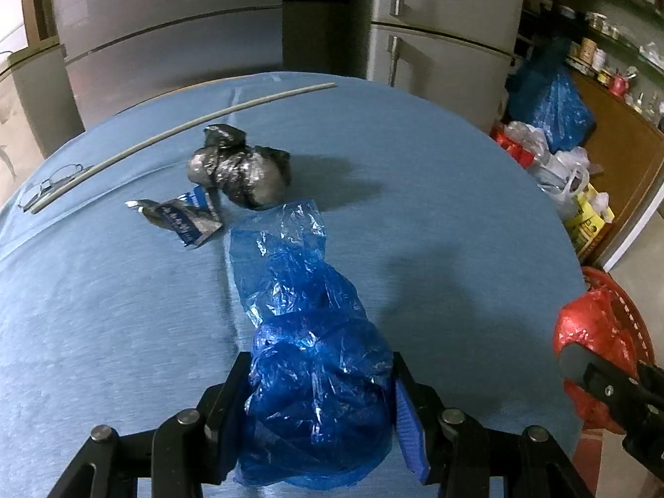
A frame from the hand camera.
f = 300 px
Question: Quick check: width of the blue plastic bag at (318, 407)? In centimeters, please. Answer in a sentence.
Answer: The span of the blue plastic bag at (318, 407) from edge to edge is 4.8 cm.

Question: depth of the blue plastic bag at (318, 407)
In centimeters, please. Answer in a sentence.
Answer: Relative to the camera, the blue plastic bag at (318, 407) sits at a depth of 8.7 cm.

